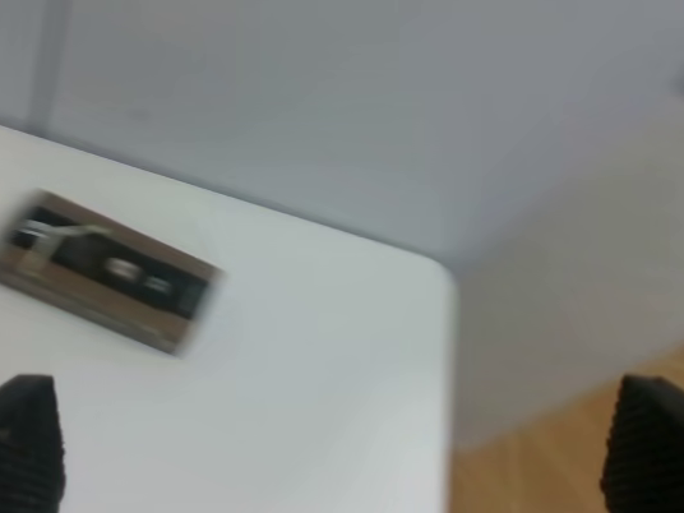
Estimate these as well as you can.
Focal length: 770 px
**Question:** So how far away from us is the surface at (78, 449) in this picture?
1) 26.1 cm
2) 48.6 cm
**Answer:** 2

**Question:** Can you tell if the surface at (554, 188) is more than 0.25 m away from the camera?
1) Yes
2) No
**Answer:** 1

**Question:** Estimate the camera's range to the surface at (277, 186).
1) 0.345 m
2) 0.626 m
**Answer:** 2

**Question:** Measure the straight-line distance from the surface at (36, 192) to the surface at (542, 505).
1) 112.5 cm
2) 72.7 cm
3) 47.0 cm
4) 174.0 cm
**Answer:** 1

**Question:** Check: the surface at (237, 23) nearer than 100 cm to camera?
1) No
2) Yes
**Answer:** 2

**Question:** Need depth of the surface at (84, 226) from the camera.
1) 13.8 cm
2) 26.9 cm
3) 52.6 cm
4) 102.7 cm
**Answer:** 3

